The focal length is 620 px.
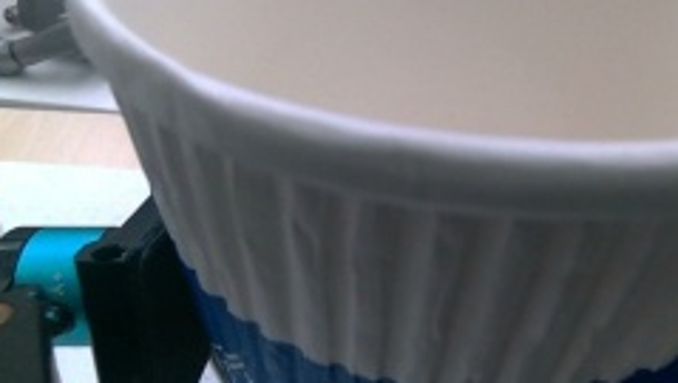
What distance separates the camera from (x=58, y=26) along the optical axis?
5.898 ft

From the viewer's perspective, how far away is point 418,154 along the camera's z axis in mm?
41

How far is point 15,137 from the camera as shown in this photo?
58.6 cm

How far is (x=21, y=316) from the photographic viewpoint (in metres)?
0.070

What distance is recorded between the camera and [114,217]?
49.2 cm

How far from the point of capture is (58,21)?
72.20 inches

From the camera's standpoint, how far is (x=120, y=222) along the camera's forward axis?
1.601 feet

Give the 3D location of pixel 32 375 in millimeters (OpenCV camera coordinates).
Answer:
(-29, 18, 61)

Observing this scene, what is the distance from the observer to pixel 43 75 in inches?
73.01

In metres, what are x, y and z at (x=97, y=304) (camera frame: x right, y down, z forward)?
(-0.029, 0.014, 0.077)
